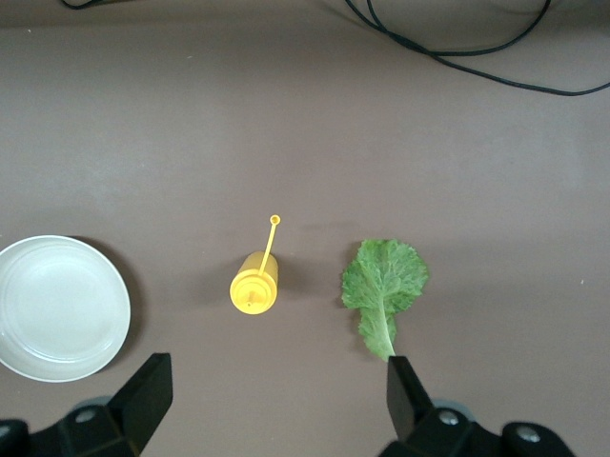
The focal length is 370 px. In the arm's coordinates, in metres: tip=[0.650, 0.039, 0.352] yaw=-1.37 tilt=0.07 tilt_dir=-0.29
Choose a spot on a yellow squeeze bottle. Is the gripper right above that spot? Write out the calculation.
Yellow squeeze bottle: at (254, 283)
Spot straight below the gripper: (288, 260)
Gap right in the image ~ -0.033 m
Gap up in the image ~ -0.002 m
Image right, in the arm's axes = (cos(yaw), sin(yaw)) = (cos(-1.37), sin(-1.37)) = (0.199, -0.980)
Image up, in the arm's axes = (-sin(yaw), cos(yaw)) = (0.980, 0.199)
Move = gap right * image right + gap up * image up = -0.033 * (0.199, -0.980) + (-0.002) * (0.980, 0.199) = (-0.009, 0.032) m
Target = tip + move = (0.650, 0.039) + (-0.009, 0.032) = (0.641, 0.071) m
Length of the move = sqrt((-0.009)**2 + 0.032**2) = 0.033 m
Lined up (within 0.02 m)? 0.033 >= 0.02, so no
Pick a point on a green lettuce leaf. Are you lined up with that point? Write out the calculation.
Green lettuce leaf: at (386, 276)
Spot straight below the gripper: (288, 260)
Gap right in the image ~ 0.133 m
Gap up in the image ~ -0.022 m
Image right, in the arm's axes = (cos(yaw), sin(yaw)) = (cos(-1.37), sin(-1.37)) = (0.199, -0.980)
Image up, in the arm's axes = (-sin(yaw), cos(yaw)) = (0.980, 0.199)
Move = gap right * image right + gap up * image up = 0.133 * (0.199, -0.980) + (-0.022) * (0.980, 0.199) = (0.005, -0.135) m
Target = tip + move = (0.650, 0.039) + (0.005, -0.135) = (0.655, -0.096) m
Length of the move = sqrt(0.005**2 + (-0.135)**2) = 0.135 m
Lined up (within 0.02 m)? 0.135 >= 0.02, so no
